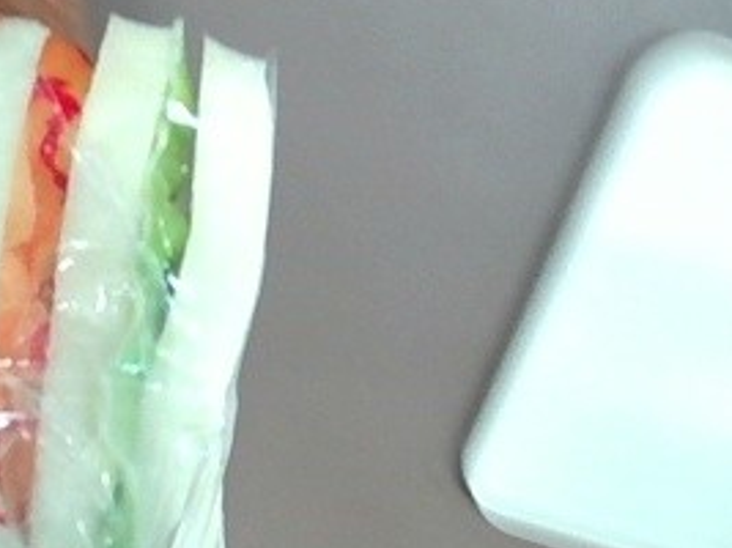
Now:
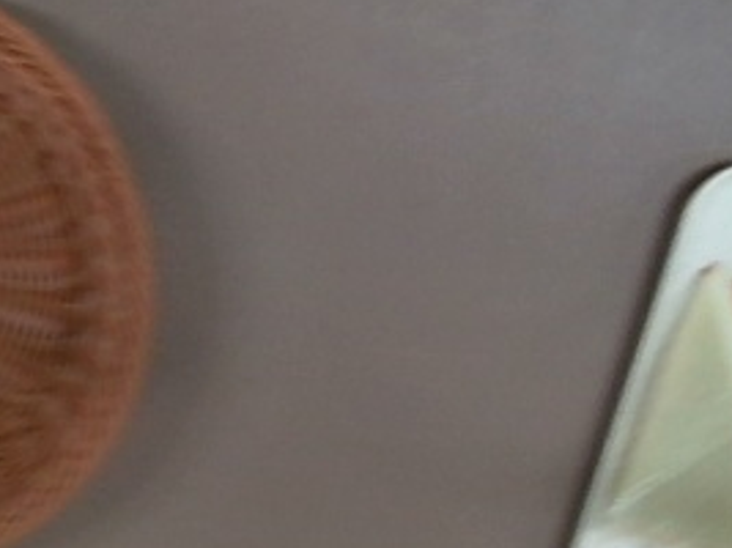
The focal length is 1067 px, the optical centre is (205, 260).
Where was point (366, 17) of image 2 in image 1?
out of view
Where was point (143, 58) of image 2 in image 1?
out of view
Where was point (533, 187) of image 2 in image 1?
[485, 53]
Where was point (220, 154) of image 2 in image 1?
out of view
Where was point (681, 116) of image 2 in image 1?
out of view
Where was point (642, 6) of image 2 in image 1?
out of view
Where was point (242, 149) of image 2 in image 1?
out of view
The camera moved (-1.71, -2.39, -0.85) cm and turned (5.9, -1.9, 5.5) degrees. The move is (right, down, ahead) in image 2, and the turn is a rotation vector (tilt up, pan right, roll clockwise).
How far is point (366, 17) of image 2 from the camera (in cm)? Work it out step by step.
Same point in image 1: out of view, so can't triangulate
Estimated depth ≈ 50.7 cm
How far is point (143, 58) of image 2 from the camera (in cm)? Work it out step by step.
Same point in image 1: out of view, so can't triangulate
Estimated depth ≈ 51.3 cm
